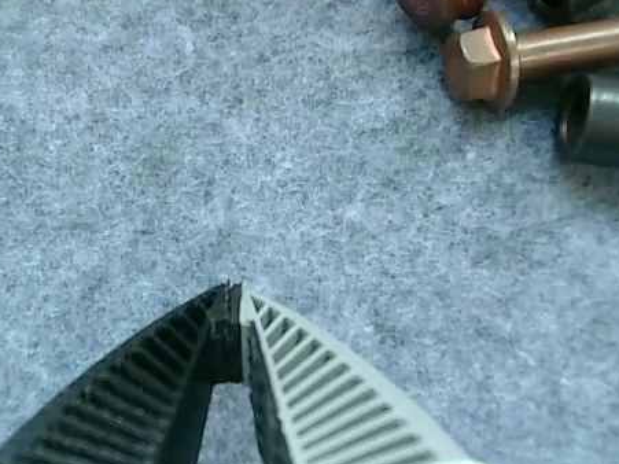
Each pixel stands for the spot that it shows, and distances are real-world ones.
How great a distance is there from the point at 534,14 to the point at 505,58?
2.3cm

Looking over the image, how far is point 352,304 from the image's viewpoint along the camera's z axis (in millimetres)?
134

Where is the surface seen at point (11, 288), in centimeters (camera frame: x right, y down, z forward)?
(-6.6, 1.3, 13.4)

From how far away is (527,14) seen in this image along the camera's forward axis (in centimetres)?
13.6

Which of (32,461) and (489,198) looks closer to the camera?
(32,461)

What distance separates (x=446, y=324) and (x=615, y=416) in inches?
1.47

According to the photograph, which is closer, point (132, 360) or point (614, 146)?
point (132, 360)

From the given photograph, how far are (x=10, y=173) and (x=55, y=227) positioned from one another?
0.016 metres

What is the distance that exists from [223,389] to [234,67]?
0.071m

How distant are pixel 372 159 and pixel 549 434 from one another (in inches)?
2.61

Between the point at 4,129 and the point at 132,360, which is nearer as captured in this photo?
the point at 132,360

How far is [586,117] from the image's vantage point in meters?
0.121

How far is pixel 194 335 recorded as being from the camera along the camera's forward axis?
11.1 centimetres

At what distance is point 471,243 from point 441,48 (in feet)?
0.140

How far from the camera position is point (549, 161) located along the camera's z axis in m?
0.135

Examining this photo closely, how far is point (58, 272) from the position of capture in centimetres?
13.4

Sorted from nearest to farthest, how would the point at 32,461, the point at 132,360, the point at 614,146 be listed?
the point at 32,461 → the point at 132,360 → the point at 614,146

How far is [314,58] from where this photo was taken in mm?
136

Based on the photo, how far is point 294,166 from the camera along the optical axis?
0.443 ft

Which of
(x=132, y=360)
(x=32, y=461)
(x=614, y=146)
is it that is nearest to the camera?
(x=32, y=461)

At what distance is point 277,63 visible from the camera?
136 mm

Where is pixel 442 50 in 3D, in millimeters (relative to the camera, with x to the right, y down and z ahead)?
(29, -39, 135)

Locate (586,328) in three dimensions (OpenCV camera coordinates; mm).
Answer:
(57, 20, 133)
